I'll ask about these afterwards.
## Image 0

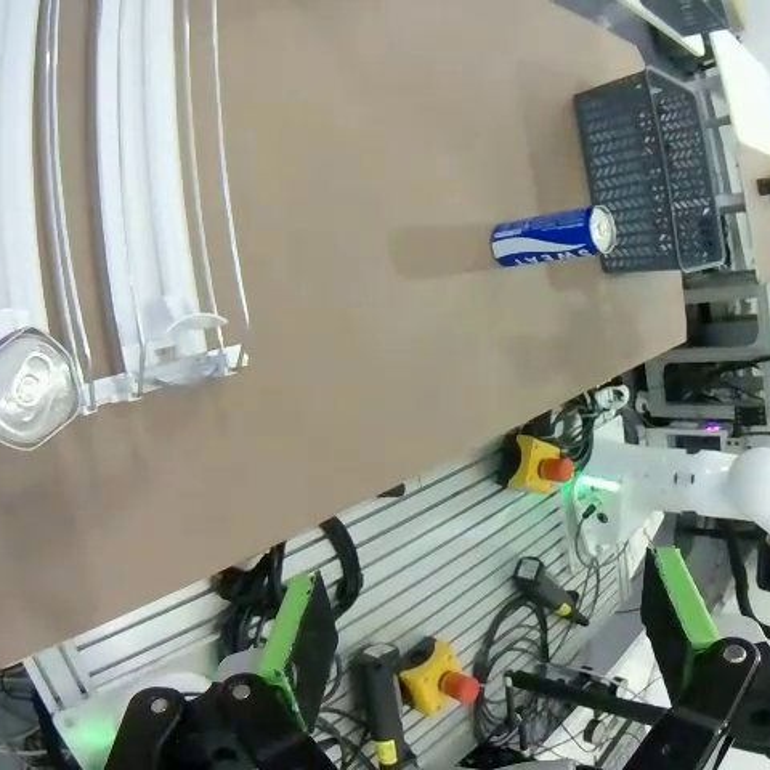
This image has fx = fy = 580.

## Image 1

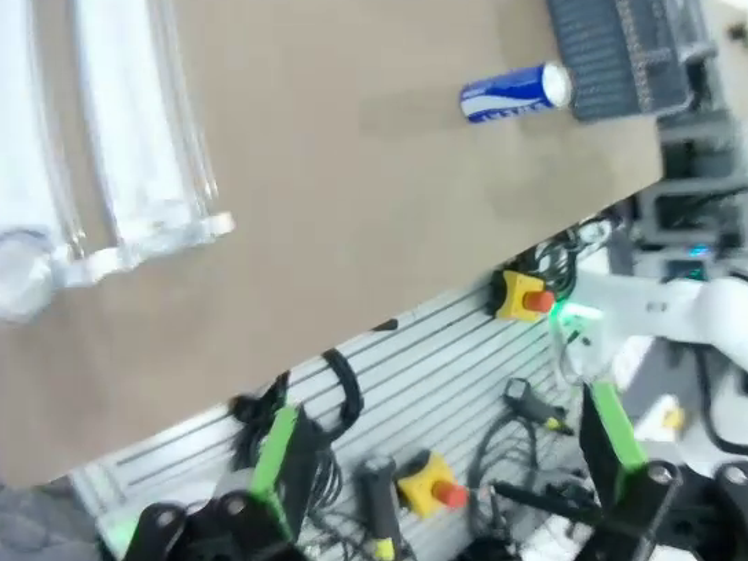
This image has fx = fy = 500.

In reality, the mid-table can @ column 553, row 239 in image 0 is 2 inches wide.
